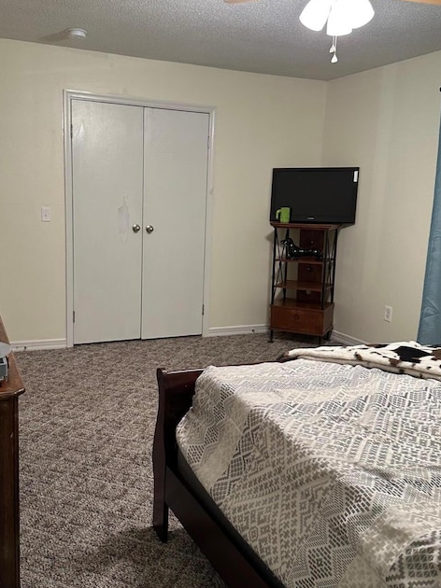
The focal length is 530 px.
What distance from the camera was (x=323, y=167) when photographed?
479 centimetres

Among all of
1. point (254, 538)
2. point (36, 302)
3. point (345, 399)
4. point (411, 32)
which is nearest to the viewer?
point (254, 538)

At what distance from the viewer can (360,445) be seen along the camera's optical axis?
4.42 ft

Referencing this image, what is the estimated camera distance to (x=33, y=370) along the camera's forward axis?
369cm

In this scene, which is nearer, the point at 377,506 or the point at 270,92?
the point at 377,506

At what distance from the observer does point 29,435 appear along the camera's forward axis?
272 centimetres

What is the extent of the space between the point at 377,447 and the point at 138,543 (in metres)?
1.05

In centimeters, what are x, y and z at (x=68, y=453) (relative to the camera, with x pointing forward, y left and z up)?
(256, 74, -78)

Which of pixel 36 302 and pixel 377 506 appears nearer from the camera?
pixel 377 506

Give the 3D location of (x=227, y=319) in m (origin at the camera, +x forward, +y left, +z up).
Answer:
(4.91, -0.06, -0.24)

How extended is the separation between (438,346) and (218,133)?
2.91 meters

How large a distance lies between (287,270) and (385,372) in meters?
3.15

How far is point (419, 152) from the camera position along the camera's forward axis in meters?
3.96

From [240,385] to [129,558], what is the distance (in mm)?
753

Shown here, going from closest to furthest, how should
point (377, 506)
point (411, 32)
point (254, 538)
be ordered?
point (377, 506) → point (254, 538) → point (411, 32)

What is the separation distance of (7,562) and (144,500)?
708 mm

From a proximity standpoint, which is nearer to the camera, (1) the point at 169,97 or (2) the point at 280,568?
(2) the point at 280,568

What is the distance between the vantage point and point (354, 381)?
72.4 inches

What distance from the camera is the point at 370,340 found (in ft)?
14.9

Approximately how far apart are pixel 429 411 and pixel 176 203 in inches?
127

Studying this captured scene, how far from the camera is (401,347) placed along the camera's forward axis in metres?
2.18

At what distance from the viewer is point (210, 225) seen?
4656mm

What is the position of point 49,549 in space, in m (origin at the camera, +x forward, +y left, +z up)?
(1.88, 0.61, -0.91)
